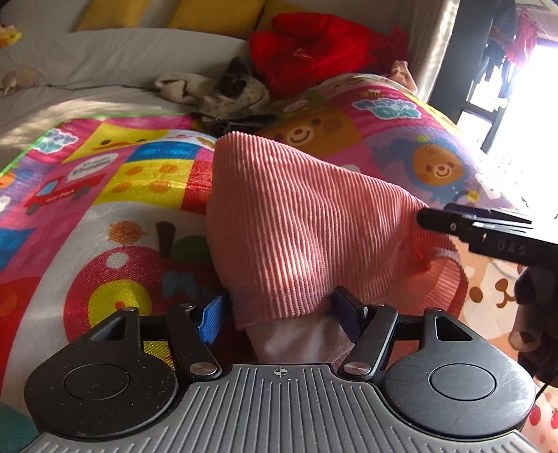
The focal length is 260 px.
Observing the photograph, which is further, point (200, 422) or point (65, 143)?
point (65, 143)

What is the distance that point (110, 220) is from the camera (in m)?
0.189

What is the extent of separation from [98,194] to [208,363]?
0.813 feet

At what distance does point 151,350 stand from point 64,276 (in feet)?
0.299

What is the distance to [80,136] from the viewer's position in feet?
1.390

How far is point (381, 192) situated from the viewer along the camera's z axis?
0.174 m

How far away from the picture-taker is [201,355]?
66mm

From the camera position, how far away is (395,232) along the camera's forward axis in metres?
0.173

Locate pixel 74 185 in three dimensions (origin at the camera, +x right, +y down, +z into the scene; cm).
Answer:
(-26.6, -5.8, 25.9)

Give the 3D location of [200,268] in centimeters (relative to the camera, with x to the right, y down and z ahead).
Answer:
(-5.9, 2.8, 18.7)

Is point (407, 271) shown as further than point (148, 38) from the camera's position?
No

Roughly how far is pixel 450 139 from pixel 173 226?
45.8 centimetres

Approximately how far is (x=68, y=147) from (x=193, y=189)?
0.396m

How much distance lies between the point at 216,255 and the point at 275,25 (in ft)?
3.313

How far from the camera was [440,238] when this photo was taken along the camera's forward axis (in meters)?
0.178

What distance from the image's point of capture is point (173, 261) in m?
0.182

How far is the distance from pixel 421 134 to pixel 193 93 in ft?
2.256

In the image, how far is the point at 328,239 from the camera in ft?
0.503

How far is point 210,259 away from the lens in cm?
19.6

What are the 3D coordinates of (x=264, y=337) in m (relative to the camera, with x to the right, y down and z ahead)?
(-0.007, 0.054, 0.124)

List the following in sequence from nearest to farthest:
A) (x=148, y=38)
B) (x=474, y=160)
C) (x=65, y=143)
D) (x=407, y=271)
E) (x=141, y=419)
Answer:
1. (x=141, y=419)
2. (x=407, y=271)
3. (x=474, y=160)
4. (x=65, y=143)
5. (x=148, y=38)

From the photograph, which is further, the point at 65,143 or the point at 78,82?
the point at 78,82

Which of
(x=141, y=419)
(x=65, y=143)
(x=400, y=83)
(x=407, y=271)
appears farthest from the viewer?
(x=400, y=83)
